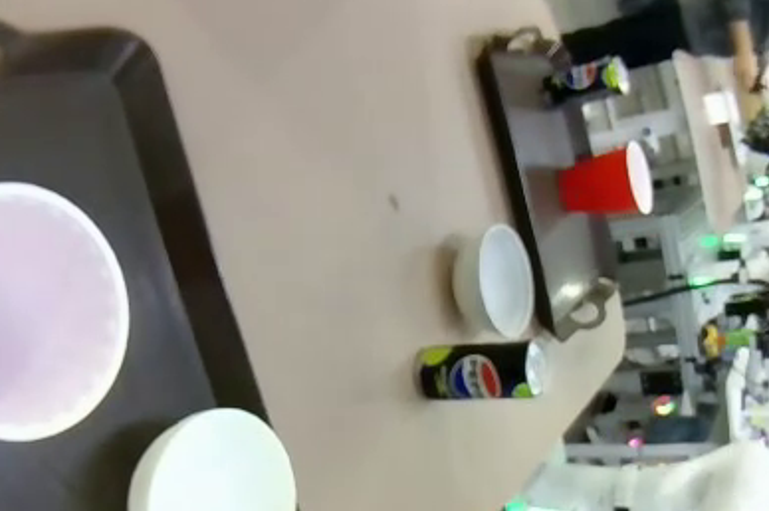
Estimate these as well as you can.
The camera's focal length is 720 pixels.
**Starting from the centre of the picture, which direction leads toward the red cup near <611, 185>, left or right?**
Right

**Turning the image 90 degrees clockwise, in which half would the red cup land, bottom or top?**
Bottom

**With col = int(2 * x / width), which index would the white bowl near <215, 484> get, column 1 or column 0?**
Column 0

